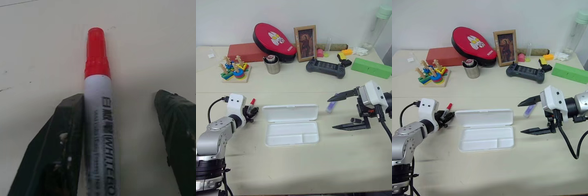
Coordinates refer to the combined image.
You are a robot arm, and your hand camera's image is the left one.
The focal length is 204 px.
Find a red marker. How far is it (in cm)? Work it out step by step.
Location: (101, 128)
Edges: (85, 116), (112, 115)
Apparent size = sqrt((112 - 85)^2 + (116 - 115)^2) = 27 px
Actual size ≈ 1.3 cm
Depth = focal length * actual size / apparent size = 204 * 1.3 / 27 = 9.8 cm
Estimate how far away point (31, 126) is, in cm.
10.2
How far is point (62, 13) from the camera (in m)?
0.144
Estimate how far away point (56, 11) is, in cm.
14.6
